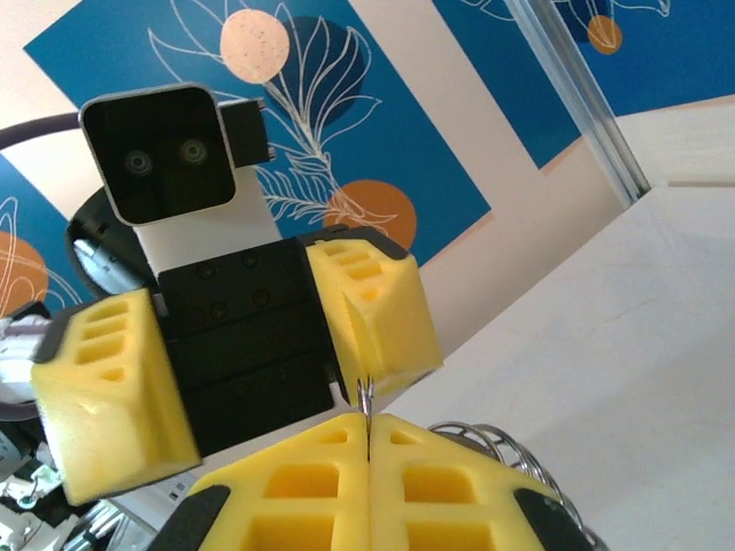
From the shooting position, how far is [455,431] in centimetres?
59.3

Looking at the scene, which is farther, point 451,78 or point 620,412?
point 451,78

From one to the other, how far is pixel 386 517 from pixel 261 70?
727 millimetres

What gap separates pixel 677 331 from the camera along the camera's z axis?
0.488m

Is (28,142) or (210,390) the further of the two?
(28,142)

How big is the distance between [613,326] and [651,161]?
361 millimetres

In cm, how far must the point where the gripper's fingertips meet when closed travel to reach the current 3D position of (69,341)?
7.9

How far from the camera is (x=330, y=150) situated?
71.9 cm

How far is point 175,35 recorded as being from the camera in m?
0.650

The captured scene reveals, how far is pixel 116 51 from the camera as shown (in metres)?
0.641

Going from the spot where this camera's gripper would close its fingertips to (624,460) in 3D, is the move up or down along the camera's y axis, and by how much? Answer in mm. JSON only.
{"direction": "down", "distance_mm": 137}

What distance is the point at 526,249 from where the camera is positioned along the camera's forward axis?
0.809m

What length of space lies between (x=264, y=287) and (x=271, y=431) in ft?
0.173

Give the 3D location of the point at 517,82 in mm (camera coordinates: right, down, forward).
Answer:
(254, -323, 749)

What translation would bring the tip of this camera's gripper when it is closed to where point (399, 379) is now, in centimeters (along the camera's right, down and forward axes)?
(0.7, -0.9, 1.5)

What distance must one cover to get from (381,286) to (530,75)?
76.9 centimetres

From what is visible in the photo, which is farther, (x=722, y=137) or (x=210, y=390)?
(x=722, y=137)

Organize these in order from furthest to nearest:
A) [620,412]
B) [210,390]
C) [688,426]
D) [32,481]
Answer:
[32,481], [620,412], [688,426], [210,390]

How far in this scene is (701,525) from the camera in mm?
335

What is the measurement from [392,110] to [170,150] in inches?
24.33

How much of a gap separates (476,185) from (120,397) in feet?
2.448

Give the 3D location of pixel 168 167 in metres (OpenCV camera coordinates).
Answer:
(-0.070, -0.039, 0.160)

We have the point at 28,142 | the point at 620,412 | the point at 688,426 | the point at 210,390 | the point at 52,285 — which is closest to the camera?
the point at 210,390

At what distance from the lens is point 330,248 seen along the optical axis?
153mm

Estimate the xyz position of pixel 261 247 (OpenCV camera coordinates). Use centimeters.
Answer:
(-3.9, -1.1, 16.8)

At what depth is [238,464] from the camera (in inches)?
2.77

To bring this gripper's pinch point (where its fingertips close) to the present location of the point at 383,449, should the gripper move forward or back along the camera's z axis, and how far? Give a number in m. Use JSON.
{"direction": "back", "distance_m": 0.019}
